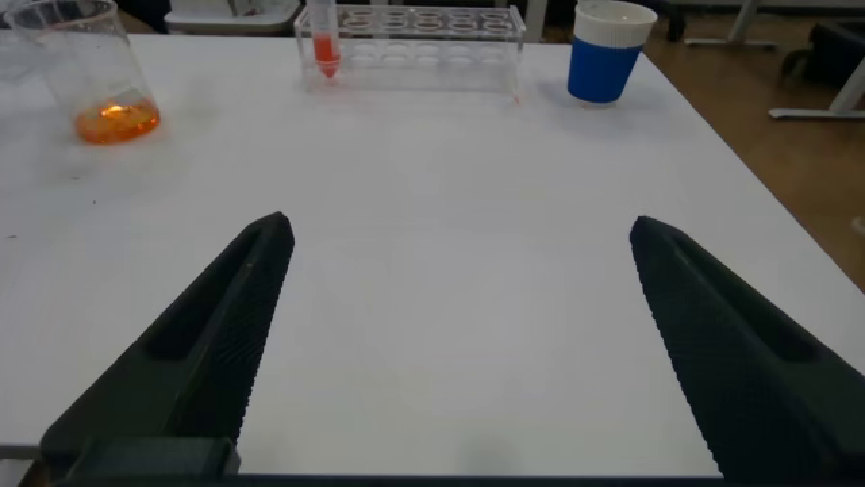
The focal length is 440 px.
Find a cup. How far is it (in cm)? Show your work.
Location: (614, 25)
Edges: (571, 48), (639, 56)
Size in the image = √((639 - 571)² + (56 - 48)²) = 68 px
Physical size ≈ 6.6 cm
Distance from the camera = focal length × physical size / size in the image = 440 × 6.6 / 68 = 42.7 cm
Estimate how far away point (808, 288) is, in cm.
29.7
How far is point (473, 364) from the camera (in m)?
0.254
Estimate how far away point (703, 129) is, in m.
0.450
